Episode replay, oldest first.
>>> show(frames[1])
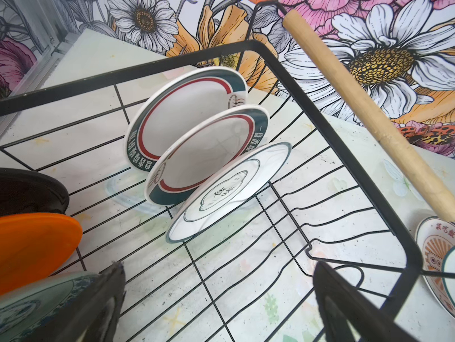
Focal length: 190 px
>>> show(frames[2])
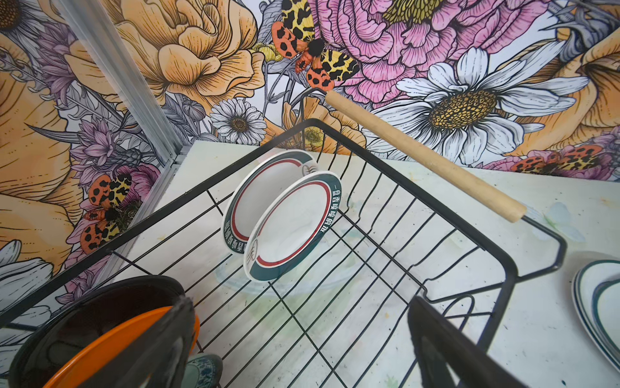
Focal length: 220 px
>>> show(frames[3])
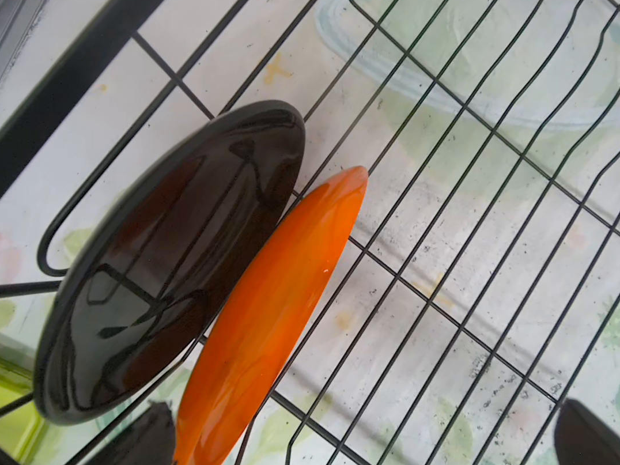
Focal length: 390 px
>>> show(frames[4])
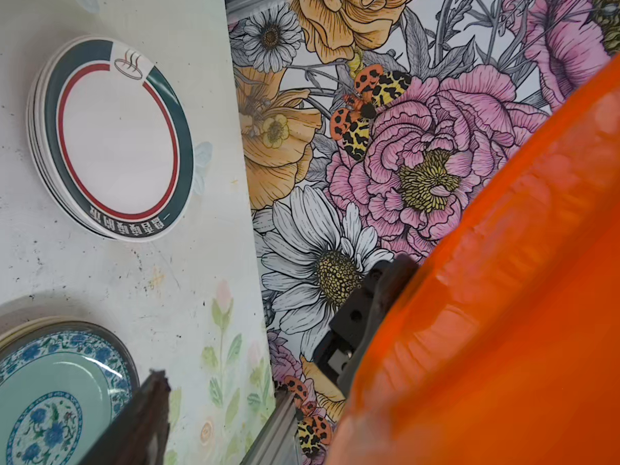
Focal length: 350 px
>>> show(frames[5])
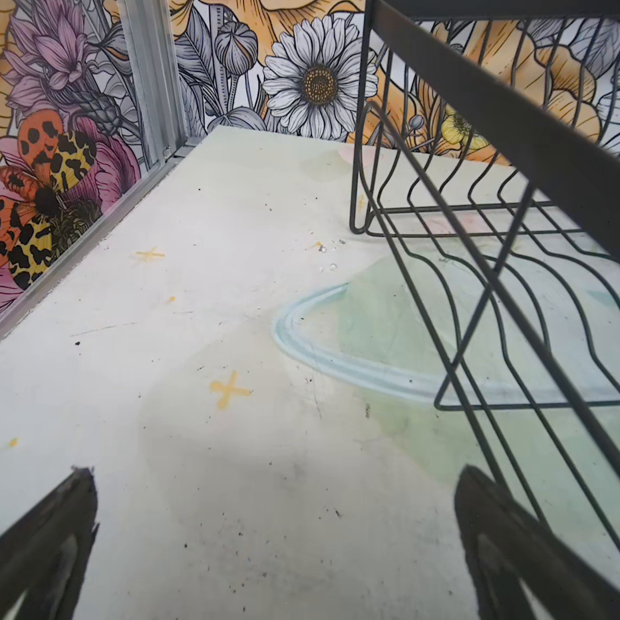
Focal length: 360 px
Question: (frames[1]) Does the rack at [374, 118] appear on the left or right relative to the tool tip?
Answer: right

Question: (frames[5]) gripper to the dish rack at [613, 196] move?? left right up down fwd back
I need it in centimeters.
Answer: right 6.8 centimeters, then up 7.0 centimeters, then forward 1.0 centimeters

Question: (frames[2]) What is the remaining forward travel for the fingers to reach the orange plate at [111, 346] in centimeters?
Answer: around 5.7 centimeters

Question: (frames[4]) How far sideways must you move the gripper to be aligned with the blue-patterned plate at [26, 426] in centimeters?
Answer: left 17.2 centimeters

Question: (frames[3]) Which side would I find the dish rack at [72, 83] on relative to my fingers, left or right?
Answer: left

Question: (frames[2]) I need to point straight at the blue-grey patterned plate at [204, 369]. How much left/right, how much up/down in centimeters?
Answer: left 11.2 centimeters, then down 20.6 centimeters

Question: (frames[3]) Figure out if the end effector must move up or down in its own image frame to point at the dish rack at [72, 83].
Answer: up

